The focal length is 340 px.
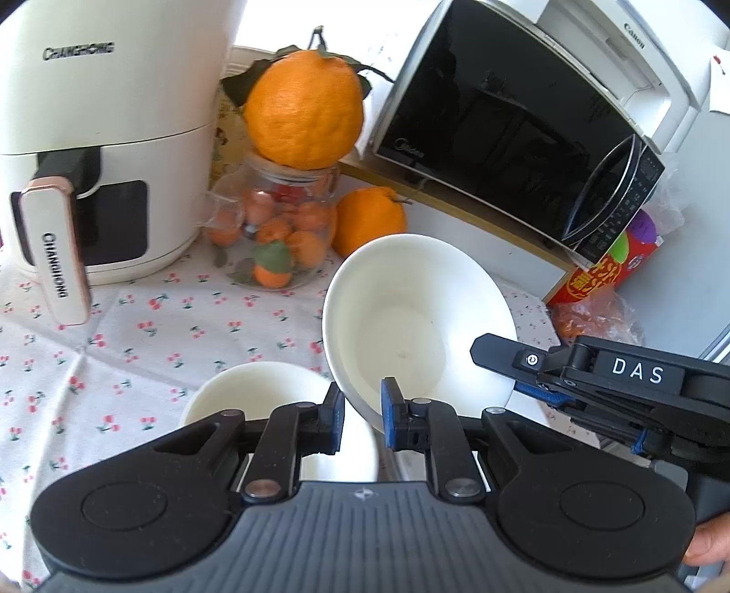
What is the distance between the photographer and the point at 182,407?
217 mm

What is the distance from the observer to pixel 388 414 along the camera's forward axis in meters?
0.112

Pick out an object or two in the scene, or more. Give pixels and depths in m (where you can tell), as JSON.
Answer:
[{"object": "black microwave", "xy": [516, 137], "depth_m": 0.374}, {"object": "white bowl", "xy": [411, 324], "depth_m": 0.200}, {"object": "large orange", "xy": [304, 110], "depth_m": 0.204}, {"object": "white air fryer", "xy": [91, 137]}]

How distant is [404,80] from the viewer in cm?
32.4

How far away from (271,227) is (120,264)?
0.474ft

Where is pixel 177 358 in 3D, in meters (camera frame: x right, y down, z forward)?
(-0.148, 0.038, 0.241)

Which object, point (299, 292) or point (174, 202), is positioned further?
point (299, 292)

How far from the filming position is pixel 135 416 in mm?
195

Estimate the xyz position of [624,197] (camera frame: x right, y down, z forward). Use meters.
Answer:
(0.431, -0.185, 0.410)

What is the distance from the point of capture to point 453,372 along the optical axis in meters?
0.196

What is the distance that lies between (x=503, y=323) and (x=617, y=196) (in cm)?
40.2

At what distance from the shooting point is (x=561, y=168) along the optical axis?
0.406 metres

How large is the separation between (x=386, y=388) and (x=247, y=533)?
0.285ft

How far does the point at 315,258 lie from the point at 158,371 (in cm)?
19.0

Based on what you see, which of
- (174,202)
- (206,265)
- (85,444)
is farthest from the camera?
(206,265)

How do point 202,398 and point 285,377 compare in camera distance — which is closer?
point 202,398

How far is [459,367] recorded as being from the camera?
0.196 m

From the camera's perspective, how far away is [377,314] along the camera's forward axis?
0.190m
